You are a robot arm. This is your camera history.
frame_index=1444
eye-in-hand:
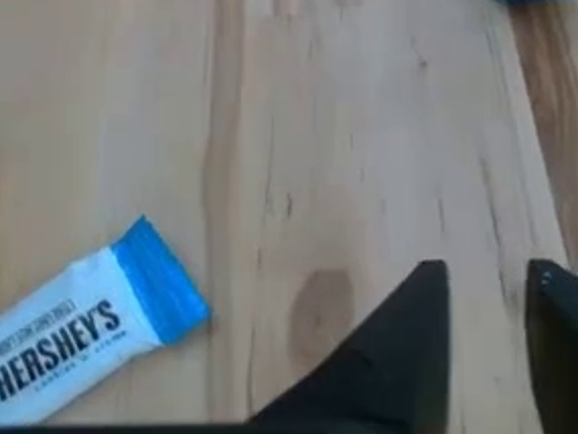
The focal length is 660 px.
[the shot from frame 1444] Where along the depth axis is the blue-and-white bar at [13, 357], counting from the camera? Roughly 17.8cm
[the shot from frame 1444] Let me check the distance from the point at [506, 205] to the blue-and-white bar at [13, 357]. Roughly 12.9cm
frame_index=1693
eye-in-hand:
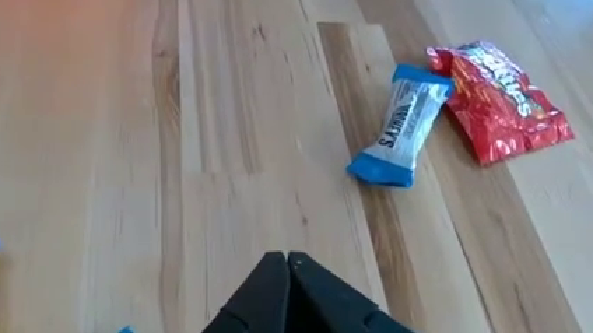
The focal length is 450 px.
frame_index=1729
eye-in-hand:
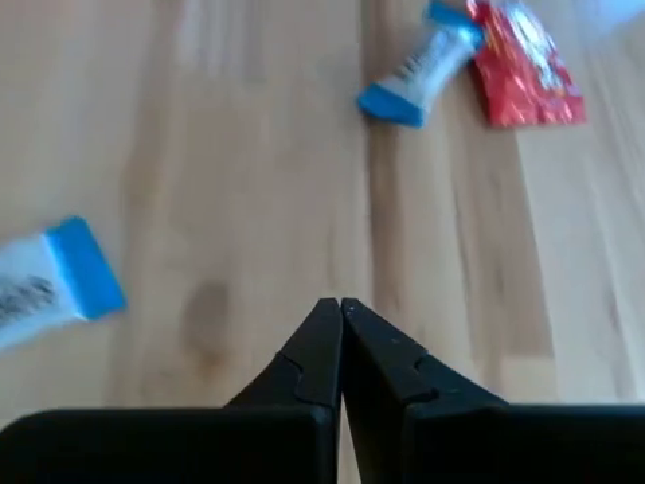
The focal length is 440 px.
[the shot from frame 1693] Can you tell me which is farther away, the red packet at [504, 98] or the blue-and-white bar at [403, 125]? The red packet
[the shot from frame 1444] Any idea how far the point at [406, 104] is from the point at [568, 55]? Roughly 5.4cm
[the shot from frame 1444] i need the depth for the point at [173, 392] Roughly 17.4cm
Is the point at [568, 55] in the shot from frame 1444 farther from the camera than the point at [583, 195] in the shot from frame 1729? No
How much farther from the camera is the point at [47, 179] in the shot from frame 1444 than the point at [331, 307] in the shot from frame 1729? 11.3cm
